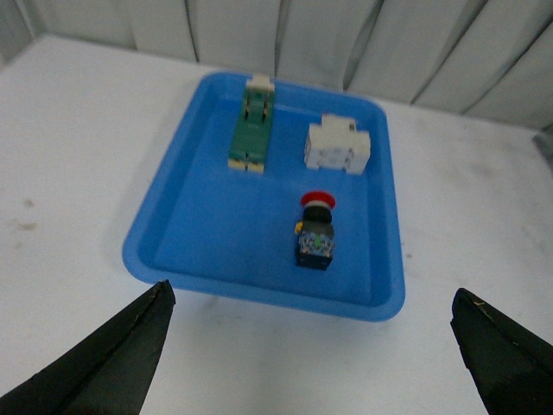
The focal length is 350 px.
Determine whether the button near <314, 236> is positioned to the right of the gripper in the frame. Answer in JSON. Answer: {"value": true}
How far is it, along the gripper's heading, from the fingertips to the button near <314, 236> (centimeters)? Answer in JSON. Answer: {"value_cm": 20.8}
